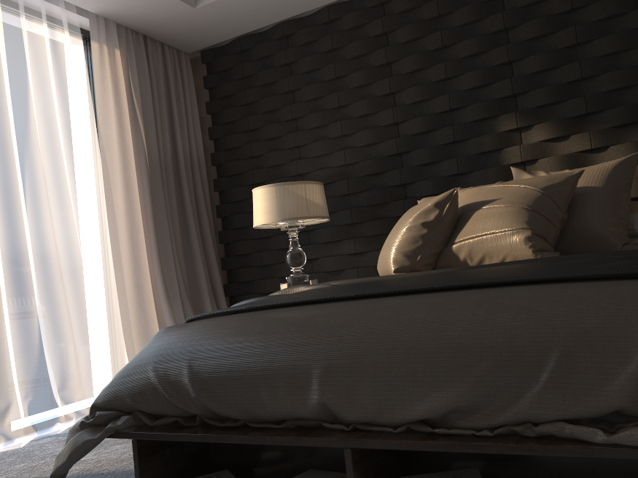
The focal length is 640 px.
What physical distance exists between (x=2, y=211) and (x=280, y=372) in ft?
7.92

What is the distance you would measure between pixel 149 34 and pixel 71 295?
6.34ft

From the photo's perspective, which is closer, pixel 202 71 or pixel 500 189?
pixel 500 189

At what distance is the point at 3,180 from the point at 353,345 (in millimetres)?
2636

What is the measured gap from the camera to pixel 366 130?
13.7 feet

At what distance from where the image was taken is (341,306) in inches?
76.2

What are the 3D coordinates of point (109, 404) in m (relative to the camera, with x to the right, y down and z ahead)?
(-0.68, 0.54, 2.22)

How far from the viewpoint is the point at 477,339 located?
1.51 metres

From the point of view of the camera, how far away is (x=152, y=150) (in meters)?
4.56

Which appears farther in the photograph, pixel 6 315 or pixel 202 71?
pixel 202 71

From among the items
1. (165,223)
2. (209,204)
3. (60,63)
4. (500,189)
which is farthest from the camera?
(209,204)

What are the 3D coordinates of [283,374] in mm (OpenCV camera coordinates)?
(-97, 377, 1817)

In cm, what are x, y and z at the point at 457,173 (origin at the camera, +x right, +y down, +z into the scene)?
(84, -40, 382)

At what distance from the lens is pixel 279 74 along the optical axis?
4.63 meters

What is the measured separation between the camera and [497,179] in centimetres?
367

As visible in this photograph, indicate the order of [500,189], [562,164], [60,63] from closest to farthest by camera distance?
[500,189], [562,164], [60,63]

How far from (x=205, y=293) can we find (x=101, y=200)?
95 centimetres

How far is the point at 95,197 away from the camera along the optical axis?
163 inches

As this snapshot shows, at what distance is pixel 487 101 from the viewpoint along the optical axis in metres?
3.69

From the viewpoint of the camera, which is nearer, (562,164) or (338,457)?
(338,457)

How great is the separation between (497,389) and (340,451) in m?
0.73

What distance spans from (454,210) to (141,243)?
2.31 m

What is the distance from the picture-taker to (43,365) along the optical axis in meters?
3.62
